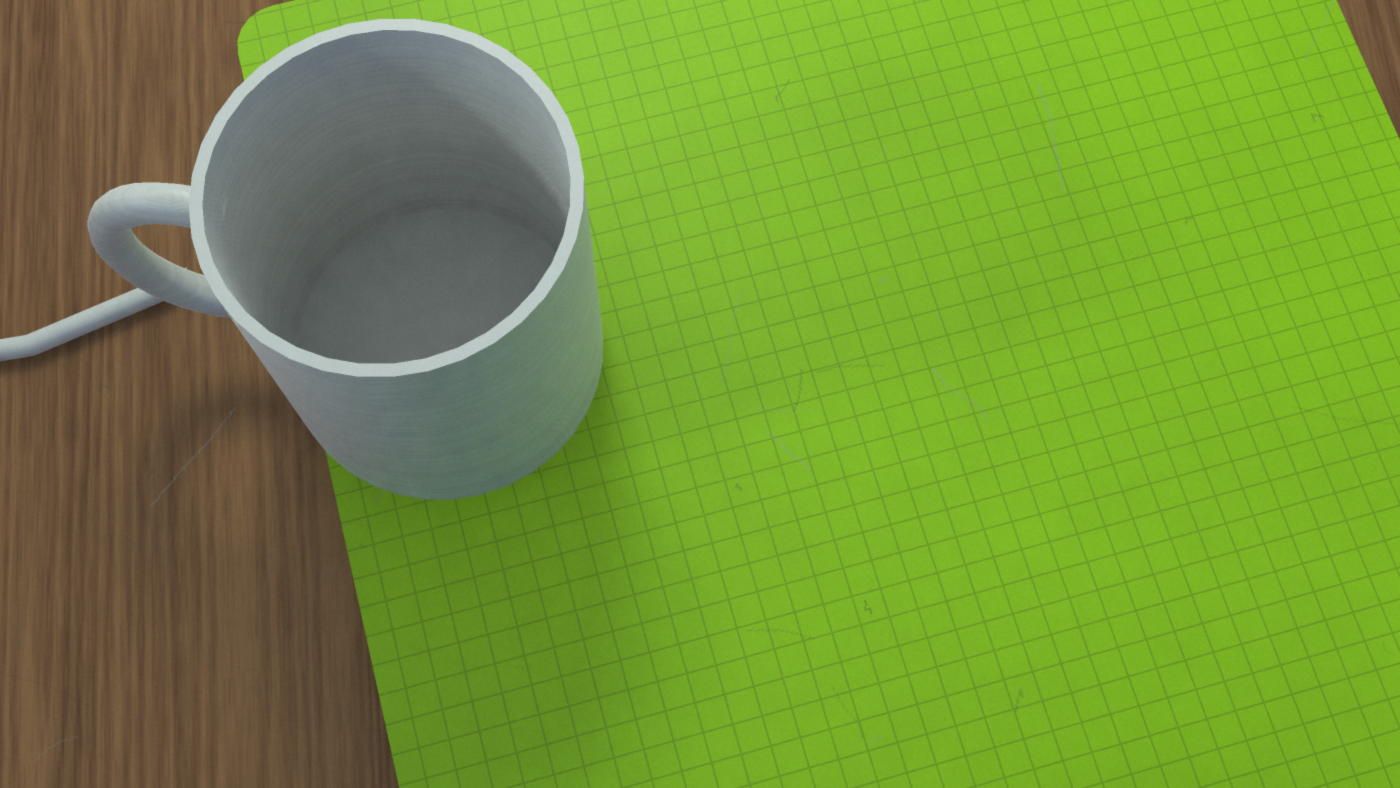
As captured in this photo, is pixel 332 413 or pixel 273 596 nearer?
pixel 332 413

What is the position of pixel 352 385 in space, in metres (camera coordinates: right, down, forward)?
(-0.076, -0.002, 0.373)

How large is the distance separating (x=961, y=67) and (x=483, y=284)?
6.19 inches

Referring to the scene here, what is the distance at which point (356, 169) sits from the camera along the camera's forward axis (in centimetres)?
45.0

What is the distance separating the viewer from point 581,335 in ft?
1.387

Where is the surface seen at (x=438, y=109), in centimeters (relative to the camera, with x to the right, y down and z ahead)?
(-6.6, -7.2, 42.9)

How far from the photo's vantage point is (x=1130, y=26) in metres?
0.512

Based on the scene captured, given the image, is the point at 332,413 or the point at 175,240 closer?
the point at 332,413

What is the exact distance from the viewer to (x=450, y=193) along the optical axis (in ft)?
1.562

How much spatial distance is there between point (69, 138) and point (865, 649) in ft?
0.902

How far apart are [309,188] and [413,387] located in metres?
0.093

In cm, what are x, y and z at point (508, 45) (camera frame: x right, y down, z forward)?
(-5.7, -10.5, 50.8)

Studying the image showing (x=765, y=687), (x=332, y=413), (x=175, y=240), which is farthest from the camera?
(x=175, y=240)

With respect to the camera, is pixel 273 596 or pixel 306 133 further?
pixel 273 596

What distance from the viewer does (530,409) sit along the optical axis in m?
0.422

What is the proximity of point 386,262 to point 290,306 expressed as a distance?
0.106 feet

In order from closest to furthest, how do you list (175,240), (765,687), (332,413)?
(332,413) < (765,687) < (175,240)

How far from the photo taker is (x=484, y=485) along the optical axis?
457 millimetres

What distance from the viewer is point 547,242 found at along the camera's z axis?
0.482 m

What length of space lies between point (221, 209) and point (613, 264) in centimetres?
12.6

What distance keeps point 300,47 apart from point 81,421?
143 mm

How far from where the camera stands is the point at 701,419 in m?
0.471

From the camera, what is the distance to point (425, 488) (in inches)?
17.82
